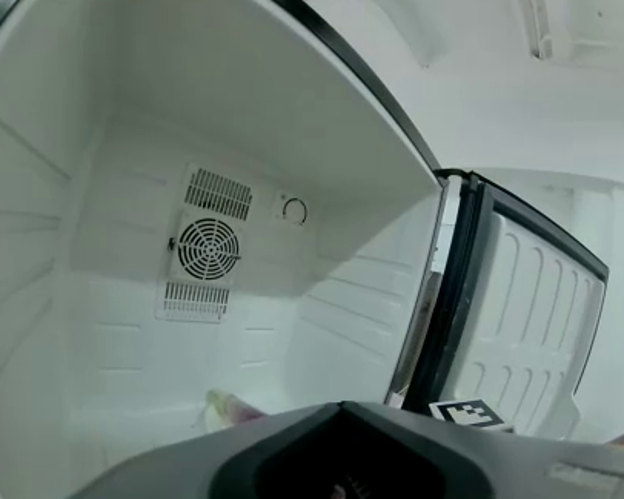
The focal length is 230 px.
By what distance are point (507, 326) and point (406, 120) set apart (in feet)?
0.95

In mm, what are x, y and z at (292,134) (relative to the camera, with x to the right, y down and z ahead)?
(-21, -122, 241)

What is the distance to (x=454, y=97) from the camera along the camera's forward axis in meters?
1.94

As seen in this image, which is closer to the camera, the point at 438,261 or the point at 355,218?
the point at 438,261

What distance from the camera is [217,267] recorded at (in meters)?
0.31

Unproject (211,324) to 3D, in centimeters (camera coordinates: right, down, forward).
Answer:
(-14.8, 10.5, 31.3)

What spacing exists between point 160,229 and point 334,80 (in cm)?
24.1

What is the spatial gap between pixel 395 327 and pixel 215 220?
280mm

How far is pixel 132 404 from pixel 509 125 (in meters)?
2.63

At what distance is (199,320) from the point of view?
0.30 meters

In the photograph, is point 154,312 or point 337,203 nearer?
point 154,312

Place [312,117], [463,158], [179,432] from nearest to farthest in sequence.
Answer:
[312,117], [179,432], [463,158]

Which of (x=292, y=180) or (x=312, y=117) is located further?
(x=292, y=180)

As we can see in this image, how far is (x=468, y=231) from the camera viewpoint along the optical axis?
0.25 metres

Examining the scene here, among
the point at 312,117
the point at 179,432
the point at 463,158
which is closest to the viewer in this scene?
the point at 312,117

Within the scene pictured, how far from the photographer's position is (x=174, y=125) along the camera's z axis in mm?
235

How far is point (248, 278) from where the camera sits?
34.5 centimetres

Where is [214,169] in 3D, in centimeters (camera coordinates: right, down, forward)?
(-12.6, -10.6, 29.5)

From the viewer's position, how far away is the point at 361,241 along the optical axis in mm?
354

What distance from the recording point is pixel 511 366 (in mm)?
240

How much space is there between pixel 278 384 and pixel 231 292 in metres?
0.22

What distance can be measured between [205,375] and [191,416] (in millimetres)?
71

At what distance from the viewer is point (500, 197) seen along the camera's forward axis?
0.811 ft
